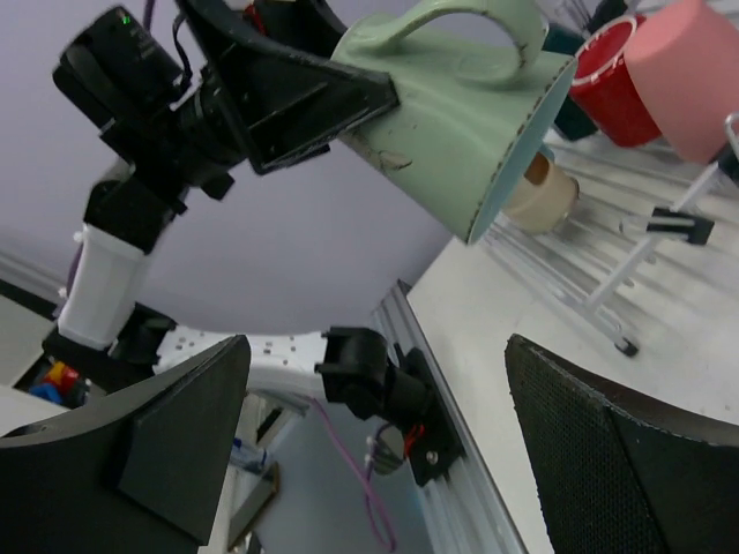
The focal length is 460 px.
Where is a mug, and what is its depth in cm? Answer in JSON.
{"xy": [463, 135], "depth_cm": 19.8}
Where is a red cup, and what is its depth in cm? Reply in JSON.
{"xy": [604, 91], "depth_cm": 39.3}
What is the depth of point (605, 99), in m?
0.399
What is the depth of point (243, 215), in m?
0.718
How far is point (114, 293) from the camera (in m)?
0.423
